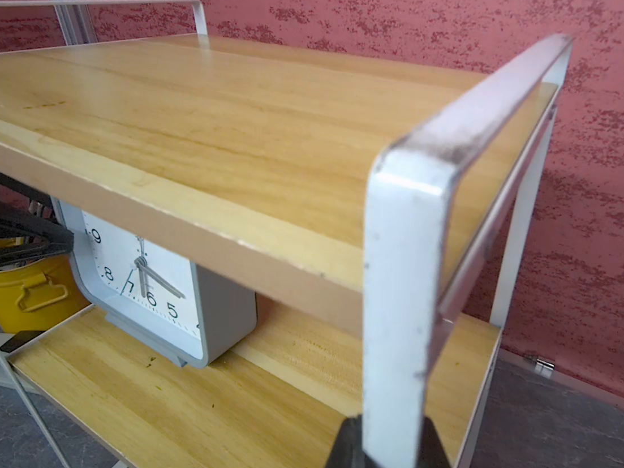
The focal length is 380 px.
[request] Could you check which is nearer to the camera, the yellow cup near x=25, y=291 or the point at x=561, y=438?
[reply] point at x=561, y=438
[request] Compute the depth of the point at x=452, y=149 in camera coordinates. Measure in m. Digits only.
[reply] 0.051
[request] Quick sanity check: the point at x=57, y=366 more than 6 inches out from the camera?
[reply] yes
